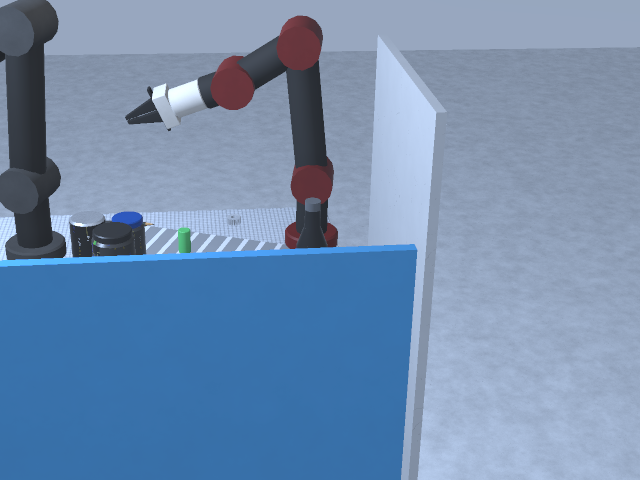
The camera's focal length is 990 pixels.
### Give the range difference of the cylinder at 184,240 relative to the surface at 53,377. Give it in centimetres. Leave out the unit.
65

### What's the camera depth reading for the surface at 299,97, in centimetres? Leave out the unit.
205

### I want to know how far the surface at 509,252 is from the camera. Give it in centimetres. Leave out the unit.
386

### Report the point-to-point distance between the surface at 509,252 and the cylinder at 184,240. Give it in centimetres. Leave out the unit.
200

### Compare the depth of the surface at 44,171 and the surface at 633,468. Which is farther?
surface at 633,468

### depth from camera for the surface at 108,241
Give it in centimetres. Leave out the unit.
189

